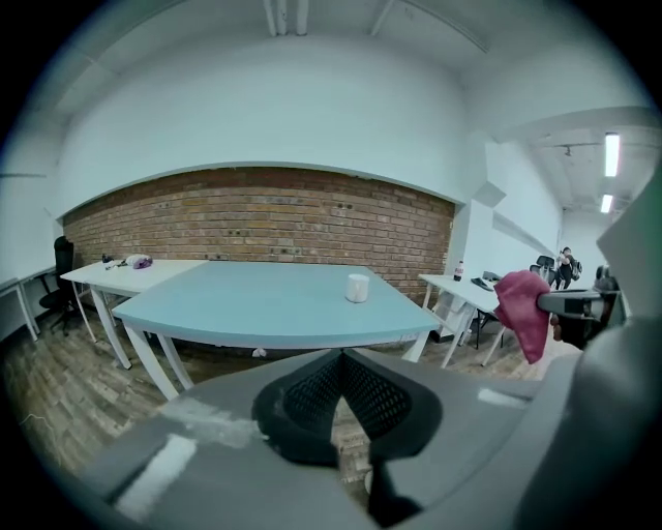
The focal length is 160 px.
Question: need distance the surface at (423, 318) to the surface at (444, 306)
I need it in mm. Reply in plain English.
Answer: Going straight from the surface at (423, 318) to the surface at (444, 306) covers 1042mm.

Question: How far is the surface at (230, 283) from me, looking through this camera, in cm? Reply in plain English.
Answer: Looking through the camera, the surface at (230, 283) is about 63.6cm away.

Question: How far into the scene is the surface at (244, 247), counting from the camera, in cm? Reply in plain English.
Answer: Along the camera's viewing axis, the surface at (244, 247) is 101.5cm out.

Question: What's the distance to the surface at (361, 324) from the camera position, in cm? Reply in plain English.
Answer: The distance from the camera to the surface at (361, 324) is 43.7cm.

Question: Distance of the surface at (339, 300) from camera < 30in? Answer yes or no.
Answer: Yes

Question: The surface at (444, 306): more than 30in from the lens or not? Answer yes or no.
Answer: Yes

